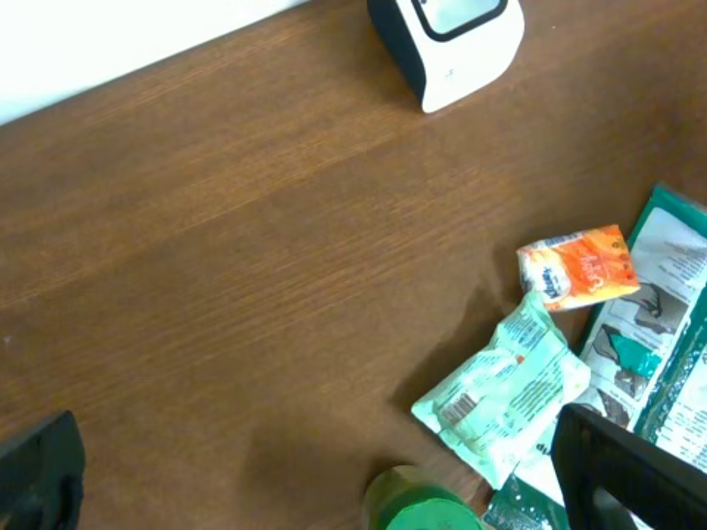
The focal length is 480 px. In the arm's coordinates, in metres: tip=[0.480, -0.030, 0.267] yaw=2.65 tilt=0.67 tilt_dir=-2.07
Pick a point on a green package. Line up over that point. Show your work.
Green package: at (491, 407)
Spot straight below the gripper: (316, 388)
Offset right in the picture ≈ 0.124 m
Offset up in the picture ≈ -0.012 m
Picture right, in the arm's axes = (cos(yaw), sin(yaw)) = (cos(2.65), sin(2.65)) = (-0.882, 0.472)
Picture up, in the arm's axes = (-sin(yaw), cos(yaw)) = (-0.472, -0.882)
Move = offset right × picture right + offset up × picture up = 0.124 × (-0.882, 0.472) + (-0.012) × (-0.472, -0.882) = (-0.104, 0.069) m
Goal = tip + move = (0.480, -0.030) + (-0.104, 0.069) = (0.376, 0.039) m
Length of the move = √((-0.104)² + 0.069²) = 0.125 m
Lined up to begin with (within 0.02 m)? 0.125 ≥ 0.02, so no
